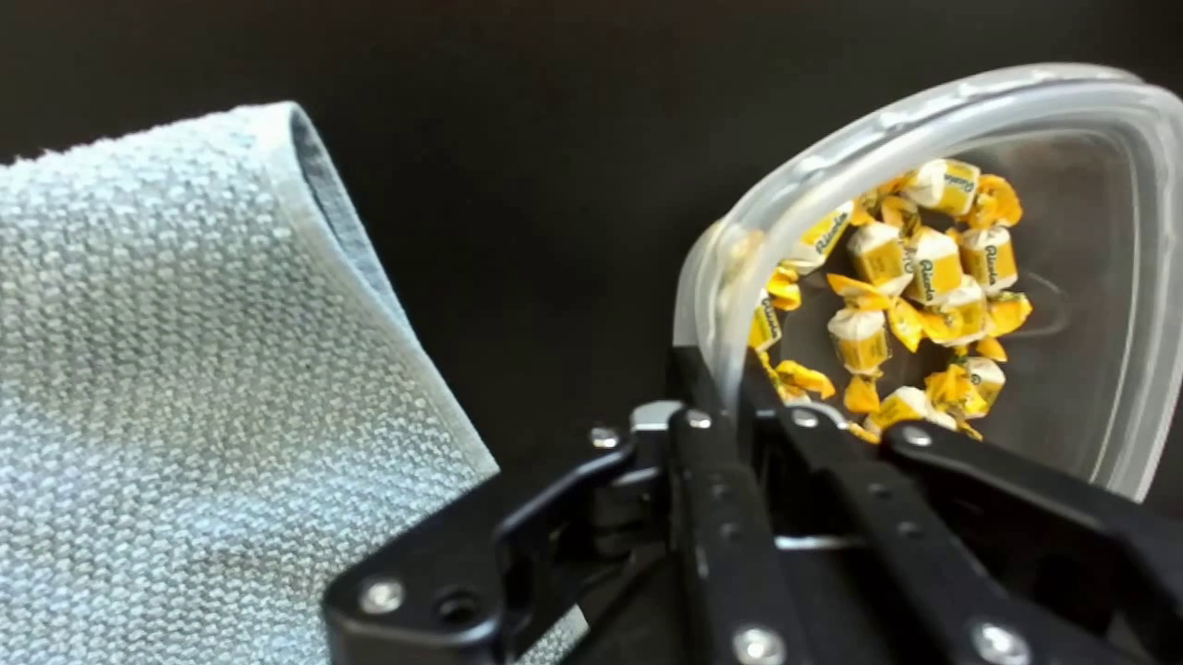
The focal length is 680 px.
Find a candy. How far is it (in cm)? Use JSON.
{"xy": [934, 267], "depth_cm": 20.1}
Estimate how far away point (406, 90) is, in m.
0.174
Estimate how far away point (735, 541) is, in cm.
8.8
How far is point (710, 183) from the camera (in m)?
0.206
